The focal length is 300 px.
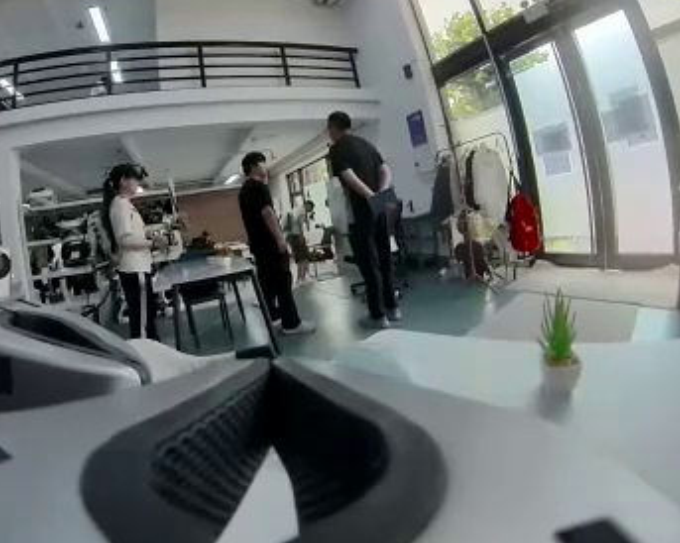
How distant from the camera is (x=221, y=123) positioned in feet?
10.404

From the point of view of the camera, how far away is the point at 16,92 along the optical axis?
1.848 meters

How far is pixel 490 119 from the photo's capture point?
10.615 feet

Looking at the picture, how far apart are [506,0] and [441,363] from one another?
154.99 inches

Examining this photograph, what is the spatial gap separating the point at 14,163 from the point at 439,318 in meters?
4.779

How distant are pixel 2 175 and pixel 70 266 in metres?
1.440

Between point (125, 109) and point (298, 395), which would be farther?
point (125, 109)

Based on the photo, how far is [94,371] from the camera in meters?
0.101

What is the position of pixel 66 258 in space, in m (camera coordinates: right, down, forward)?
(-3.440, -0.002, 2.839)

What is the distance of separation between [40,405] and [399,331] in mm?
652

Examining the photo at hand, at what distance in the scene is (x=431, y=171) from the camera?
12.639 feet

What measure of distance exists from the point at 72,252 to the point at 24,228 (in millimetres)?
675

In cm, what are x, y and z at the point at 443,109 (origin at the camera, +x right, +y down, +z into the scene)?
(146.8, -207.9, 364.0)

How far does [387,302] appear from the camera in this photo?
2693 mm

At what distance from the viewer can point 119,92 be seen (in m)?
2.469

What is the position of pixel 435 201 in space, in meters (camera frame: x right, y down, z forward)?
(1.222, -0.851, 3.735)

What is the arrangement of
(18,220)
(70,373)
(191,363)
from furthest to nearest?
(18,220), (191,363), (70,373)

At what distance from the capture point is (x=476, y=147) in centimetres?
311.5

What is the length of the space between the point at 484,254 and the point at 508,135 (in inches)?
54.93

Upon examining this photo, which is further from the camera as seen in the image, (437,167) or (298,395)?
(437,167)

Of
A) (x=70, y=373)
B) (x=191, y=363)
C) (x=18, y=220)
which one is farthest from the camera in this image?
(x=18, y=220)

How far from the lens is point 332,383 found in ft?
0.302
